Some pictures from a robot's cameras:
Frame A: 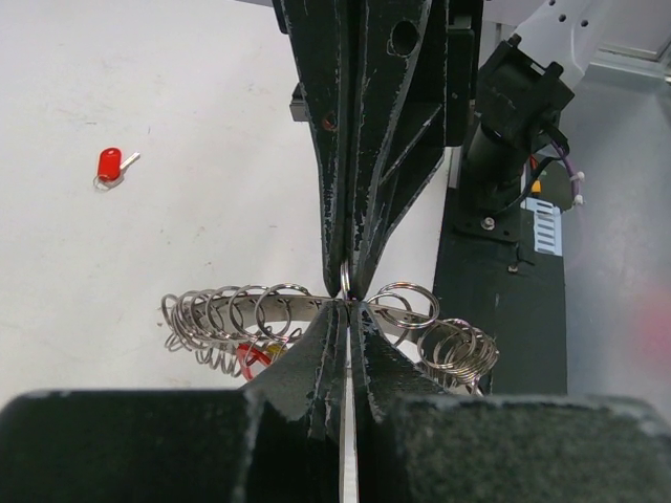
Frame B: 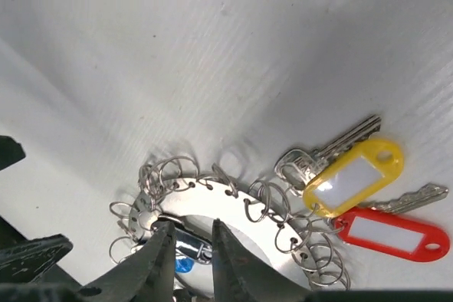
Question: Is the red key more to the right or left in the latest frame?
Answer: right

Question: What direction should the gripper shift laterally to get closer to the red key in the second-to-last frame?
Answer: left

